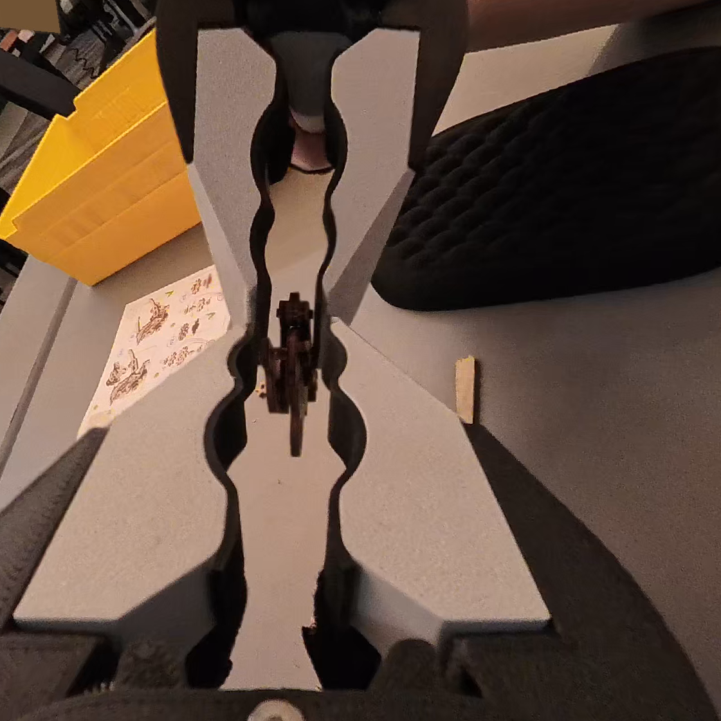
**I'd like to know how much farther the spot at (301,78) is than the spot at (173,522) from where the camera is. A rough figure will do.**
0.11 metres

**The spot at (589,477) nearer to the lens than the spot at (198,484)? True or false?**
false

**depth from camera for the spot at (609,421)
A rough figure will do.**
0.21 metres

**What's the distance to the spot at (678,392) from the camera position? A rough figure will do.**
0.20 metres

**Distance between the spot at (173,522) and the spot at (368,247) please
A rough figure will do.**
0.11 metres

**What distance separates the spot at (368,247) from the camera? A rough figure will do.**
0.16 metres

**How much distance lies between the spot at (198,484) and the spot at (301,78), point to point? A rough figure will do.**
0.16 metres

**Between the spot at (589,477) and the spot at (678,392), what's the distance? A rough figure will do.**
0.04 metres

